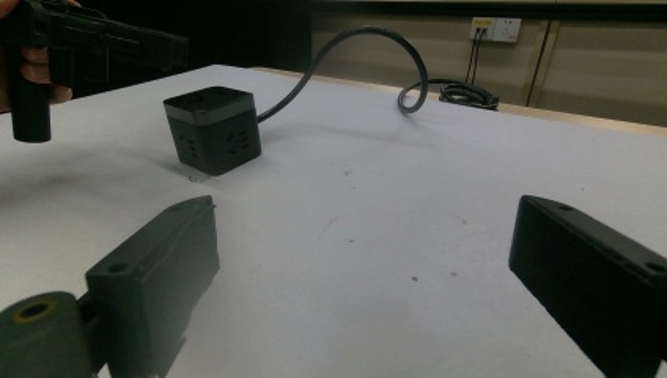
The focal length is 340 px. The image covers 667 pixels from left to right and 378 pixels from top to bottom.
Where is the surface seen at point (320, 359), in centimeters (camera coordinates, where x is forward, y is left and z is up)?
(14.7, 0.6, -7.4)

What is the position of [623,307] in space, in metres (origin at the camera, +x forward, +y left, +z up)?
(0.056, -0.048, -0.020)

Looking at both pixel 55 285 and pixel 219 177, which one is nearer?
pixel 55 285

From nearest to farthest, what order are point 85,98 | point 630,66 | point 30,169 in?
1. point 30,169
2. point 85,98
3. point 630,66

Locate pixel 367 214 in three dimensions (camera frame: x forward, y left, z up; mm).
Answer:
(234, -23, -18)

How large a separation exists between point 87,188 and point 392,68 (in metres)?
1.51

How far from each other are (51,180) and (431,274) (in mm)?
318

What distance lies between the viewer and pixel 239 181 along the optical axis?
279 mm

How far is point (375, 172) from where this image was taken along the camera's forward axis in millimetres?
285

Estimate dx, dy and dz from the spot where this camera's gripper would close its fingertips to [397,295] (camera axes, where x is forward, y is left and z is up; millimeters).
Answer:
(63, -24, -48)

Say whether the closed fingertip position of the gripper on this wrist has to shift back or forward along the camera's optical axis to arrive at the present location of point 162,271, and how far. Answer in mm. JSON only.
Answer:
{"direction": "back", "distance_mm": 45}

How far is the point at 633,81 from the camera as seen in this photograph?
1172 millimetres

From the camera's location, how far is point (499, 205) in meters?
0.24

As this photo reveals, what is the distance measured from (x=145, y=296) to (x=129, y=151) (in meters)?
0.32

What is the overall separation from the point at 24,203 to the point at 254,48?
126.5 cm

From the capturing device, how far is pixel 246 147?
0.984ft

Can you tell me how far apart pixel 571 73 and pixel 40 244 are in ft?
5.11

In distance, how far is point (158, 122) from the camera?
402mm

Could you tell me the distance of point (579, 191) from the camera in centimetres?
24.9

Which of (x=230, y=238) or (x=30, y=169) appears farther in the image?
(x=30, y=169)

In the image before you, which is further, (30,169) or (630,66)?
(630,66)

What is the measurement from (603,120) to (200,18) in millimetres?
1177

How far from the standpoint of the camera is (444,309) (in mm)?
166

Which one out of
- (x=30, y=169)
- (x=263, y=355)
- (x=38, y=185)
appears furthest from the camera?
(x=30, y=169)

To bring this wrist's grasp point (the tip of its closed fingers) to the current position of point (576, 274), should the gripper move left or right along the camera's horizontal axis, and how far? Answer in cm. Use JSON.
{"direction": "right", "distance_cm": 3.8}

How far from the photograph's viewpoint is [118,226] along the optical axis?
233mm

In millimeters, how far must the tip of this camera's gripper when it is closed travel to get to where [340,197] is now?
142
